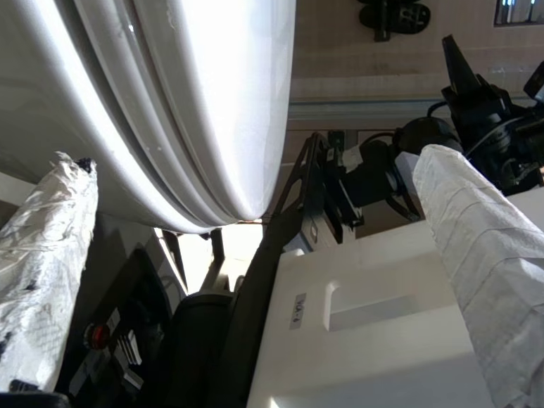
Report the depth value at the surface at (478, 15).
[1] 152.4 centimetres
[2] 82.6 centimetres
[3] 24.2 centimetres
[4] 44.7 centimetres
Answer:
[1] 152.4 centimetres
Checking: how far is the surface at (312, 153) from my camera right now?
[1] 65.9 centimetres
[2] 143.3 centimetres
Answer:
[1] 65.9 centimetres
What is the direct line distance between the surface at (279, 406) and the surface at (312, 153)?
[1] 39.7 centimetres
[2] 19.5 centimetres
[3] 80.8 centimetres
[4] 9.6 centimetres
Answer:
[1] 39.7 centimetres
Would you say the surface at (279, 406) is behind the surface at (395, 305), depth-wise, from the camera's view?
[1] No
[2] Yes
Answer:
[1] No
